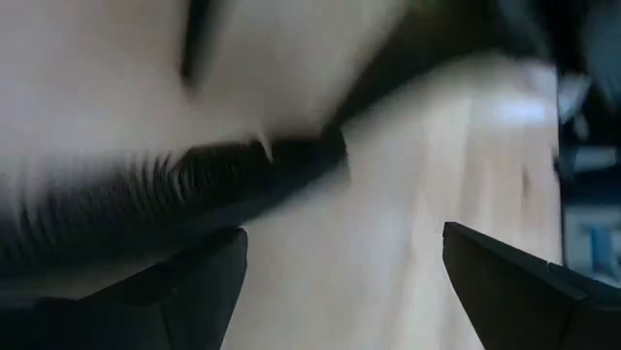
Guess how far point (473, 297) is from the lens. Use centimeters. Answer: 8.8 cm.
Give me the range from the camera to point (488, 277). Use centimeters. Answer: 8.2 cm.
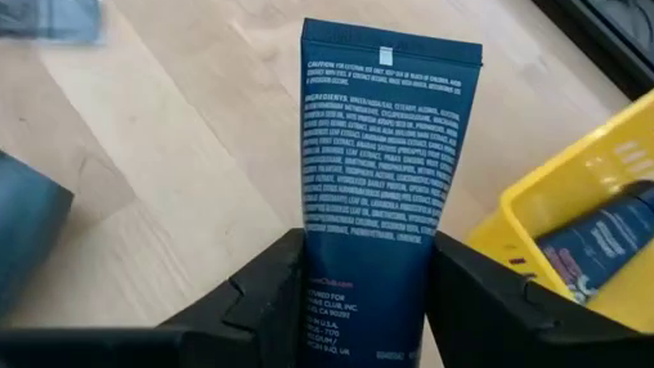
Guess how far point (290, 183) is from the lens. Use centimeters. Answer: 20.9 cm.
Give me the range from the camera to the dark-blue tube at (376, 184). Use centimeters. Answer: 9.2 cm.
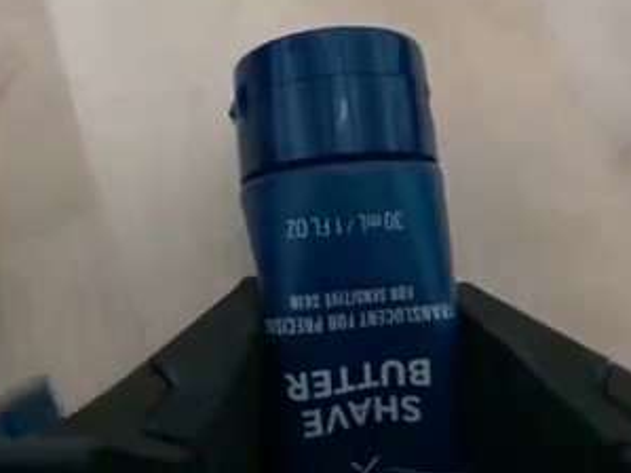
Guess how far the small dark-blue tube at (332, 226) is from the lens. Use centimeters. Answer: 8.6 cm.
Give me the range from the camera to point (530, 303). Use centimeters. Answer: 12.5 cm.
